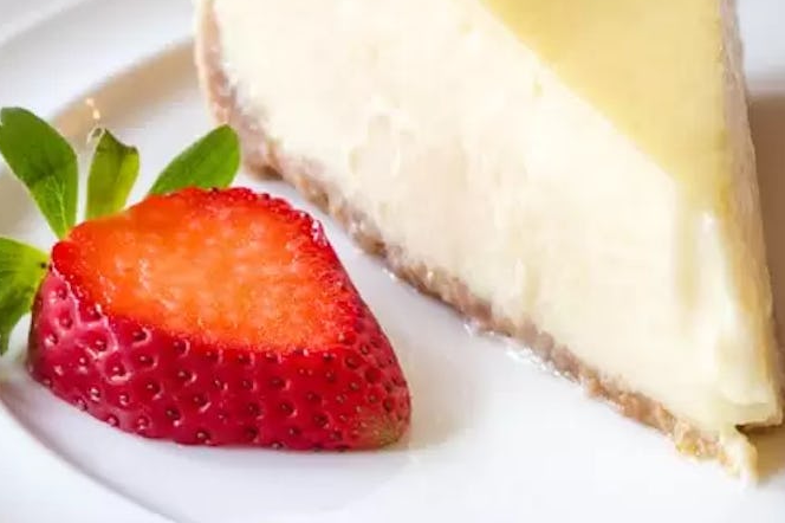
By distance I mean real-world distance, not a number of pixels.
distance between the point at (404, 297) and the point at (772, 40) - 6.9 cm.
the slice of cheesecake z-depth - 34.1 cm.
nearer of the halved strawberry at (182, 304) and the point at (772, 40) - The halved strawberry at (182, 304).
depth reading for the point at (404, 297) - 35.9 cm.
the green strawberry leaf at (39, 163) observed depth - 34.0 cm.
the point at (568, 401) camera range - 33.9 cm.
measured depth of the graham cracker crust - 36.1 cm.
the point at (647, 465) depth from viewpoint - 32.9 cm.
